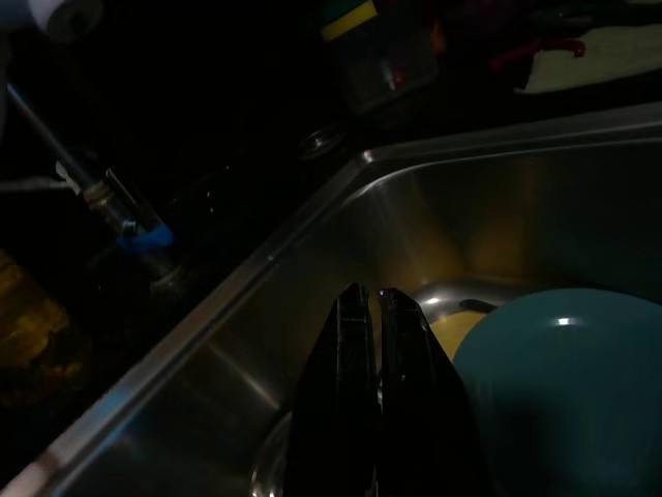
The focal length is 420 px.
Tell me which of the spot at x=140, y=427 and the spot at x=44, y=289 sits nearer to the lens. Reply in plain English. In the comparison between the spot at x=140, y=427 and the spot at x=44, y=289, the closer to the camera is the spot at x=140, y=427.
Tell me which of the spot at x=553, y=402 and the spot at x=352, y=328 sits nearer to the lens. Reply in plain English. In the comparison between the spot at x=553, y=402 and the spot at x=352, y=328, the closer to the camera is the spot at x=352, y=328.
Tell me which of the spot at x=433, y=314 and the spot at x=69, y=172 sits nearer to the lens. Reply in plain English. In the comparison between the spot at x=433, y=314 and the spot at x=69, y=172, the closer to the camera is the spot at x=69, y=172.
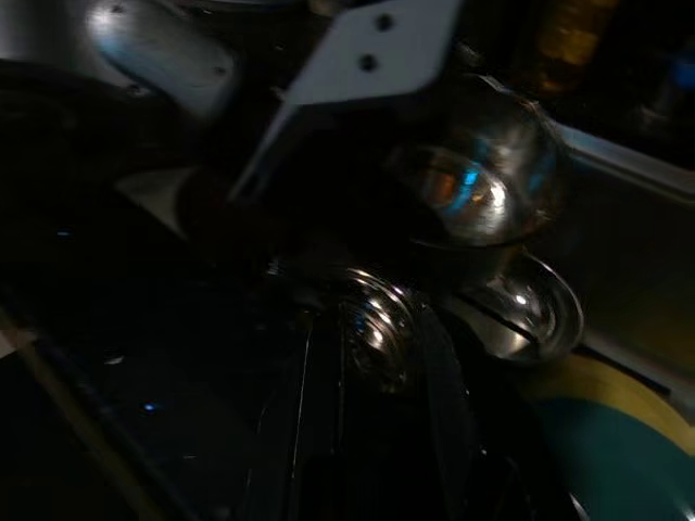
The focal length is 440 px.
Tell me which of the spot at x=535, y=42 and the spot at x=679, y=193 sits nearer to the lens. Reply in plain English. In the comparison between the spot at x=535, y=42 and the spot at x=679, y=193, the closer to the camera is the spot at x=679, y=193.
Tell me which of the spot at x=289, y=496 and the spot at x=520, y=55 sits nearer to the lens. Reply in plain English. In the comparison between the spot at x=289, y=496 and the spot at x=520, y=55, the closer to the camera is the spot at x=289, y=496.
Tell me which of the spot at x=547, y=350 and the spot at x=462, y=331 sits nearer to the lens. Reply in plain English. In the comparison between the spot at x=547, y=350 and the spot at x=462, y=331, the closer to the camera is the spot at x=462, y=331.
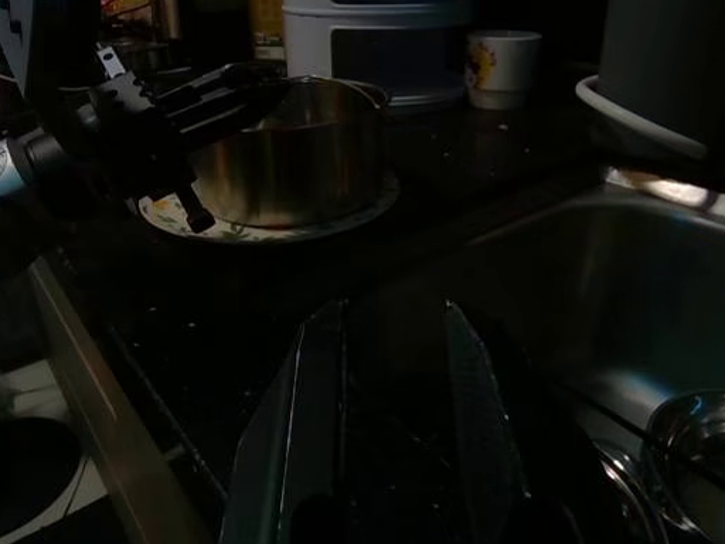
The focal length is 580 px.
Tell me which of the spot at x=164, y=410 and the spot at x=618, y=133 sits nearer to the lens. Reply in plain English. In the comparison between the spot at x=164, y=410 and the spot at x=618, y=133, the closer to the camera is the spot at x=164, y=410.
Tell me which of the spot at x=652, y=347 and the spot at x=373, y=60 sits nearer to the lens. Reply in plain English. In the comparison between the spot at x=652, y=347 and the spot at x=373, y=60, the closer to the camera is the spot at x=652, y=347.
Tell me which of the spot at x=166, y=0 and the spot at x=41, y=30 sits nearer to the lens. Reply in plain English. In the comparison between the spot at x=166, y=0 and the spot at x=41, y=30, the closer to the camera is the spot at x=41, y=30.
